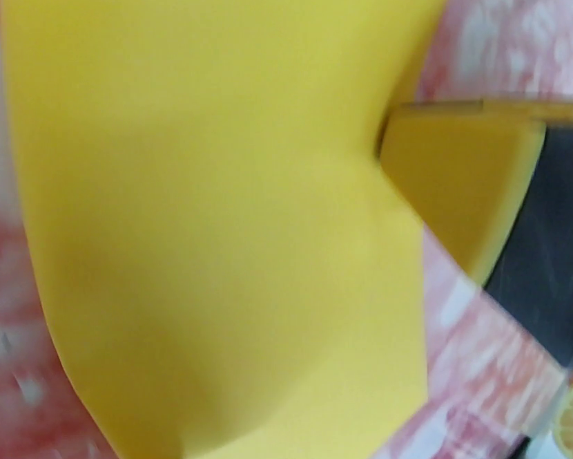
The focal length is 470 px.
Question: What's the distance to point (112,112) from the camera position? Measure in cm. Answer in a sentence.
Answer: Point (112,112) is at a depth of 6.6 cm.

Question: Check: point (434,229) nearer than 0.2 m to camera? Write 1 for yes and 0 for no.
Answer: 1

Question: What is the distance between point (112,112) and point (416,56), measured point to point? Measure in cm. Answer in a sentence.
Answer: The segment joining point (112,112) and point (416,56) has a length of 8.1 cm.

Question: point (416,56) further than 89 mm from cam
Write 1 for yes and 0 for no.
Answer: 1

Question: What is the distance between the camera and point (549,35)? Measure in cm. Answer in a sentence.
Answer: The distance between the lens and point (549,35) is 17.8 cm.

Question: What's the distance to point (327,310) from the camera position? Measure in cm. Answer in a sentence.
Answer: In camera coordinates, point (327,310) has a depth of 11.3 cm.

